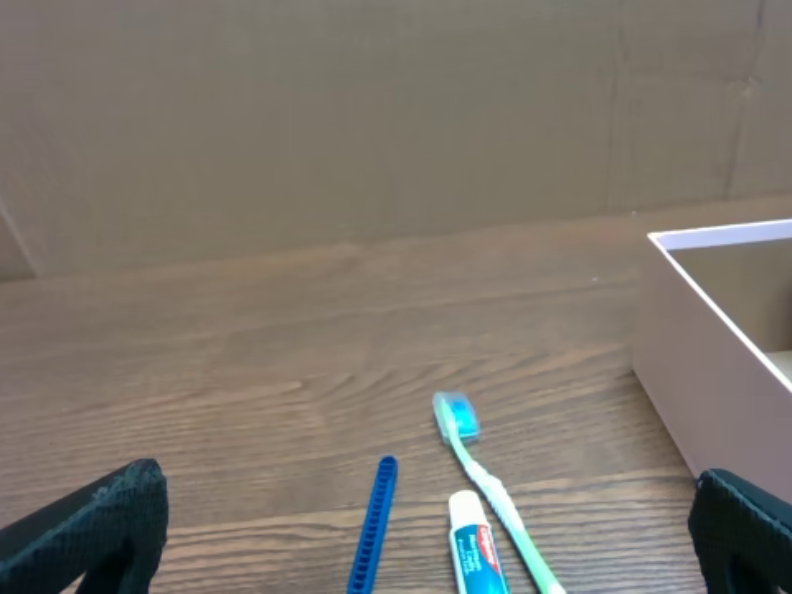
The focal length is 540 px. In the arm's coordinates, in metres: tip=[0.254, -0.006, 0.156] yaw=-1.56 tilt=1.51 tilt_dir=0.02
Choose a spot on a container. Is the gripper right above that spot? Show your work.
Container: at (746, 431)
Spot straight below the gripper: below the image
Error right in the image ≈ 0.129 m
Error up in the image ≈ 0.109 m
Image right, in the arm's axes = (cos(yaw), sin(yaw)) = (cos(-1.56), sin(-1.56)) = (0.011, -1.000)
Image up, in the arm's axes = (-sin(yaw), cos(yaw)) = (1.000, 0.011)
Move = error right · image right + error up · image up = 0.129 · (0.011, -1.000) + 0.109 · (1.000, 0.011) = (0.110, -0.128) m
Target = tip + move = (0.254, -0.006) + (0.110, -0.128) = (0.364, -0.134) m
Distance to move = √(0.110² + (-0.128)²) = 0.169 m
Lined up (within 0.02 m)? 0.169 ≥ 0.02, so no
